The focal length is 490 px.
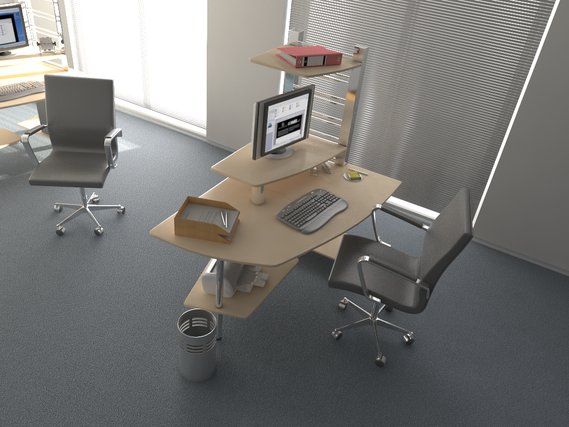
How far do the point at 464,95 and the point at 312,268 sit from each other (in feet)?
5.78

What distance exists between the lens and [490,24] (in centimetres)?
347

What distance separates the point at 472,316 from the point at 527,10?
2111 mm

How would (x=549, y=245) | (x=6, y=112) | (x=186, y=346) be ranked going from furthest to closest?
(x=6, y=112)
(x=549, y=245)
(x=186, y=346)

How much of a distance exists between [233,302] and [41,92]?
8.44ft

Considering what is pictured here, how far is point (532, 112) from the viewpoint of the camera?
11.6 ft

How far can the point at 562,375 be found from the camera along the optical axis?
3068mm

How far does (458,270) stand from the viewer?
3831 mm

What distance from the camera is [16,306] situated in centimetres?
311

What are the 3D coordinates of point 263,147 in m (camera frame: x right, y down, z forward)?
(-0.13, -0.41, 3.02)

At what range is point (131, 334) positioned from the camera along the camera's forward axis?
3.01m

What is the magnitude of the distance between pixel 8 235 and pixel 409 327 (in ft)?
9.76

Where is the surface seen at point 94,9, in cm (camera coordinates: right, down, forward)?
(-204, -219, 530)

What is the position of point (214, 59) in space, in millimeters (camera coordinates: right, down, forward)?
(-667, -1469, 4711)

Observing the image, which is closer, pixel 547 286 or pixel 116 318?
pixel 116 318

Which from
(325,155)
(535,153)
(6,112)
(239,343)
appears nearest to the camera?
(239,343)

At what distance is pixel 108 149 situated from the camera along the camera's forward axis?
3.43m

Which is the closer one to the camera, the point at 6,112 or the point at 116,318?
the point at 116,318

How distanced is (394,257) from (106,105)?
2.35 m

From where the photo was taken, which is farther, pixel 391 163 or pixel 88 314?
pixel 391 163

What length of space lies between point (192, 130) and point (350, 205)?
2.77 m

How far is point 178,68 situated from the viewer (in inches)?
200

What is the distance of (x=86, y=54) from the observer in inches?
223
